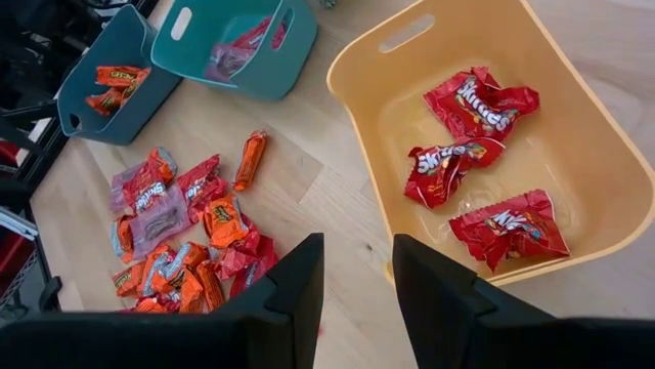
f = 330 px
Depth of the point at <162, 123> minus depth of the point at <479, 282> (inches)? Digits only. 17.4
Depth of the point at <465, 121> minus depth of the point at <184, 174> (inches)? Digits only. -6.3
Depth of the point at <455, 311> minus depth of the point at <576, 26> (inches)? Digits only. -7.8
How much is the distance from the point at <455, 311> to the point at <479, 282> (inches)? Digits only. 0.4
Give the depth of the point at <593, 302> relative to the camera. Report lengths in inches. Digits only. 8.4
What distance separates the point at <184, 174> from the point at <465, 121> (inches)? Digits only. 13.6
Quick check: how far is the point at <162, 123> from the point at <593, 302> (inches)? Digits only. 21.9
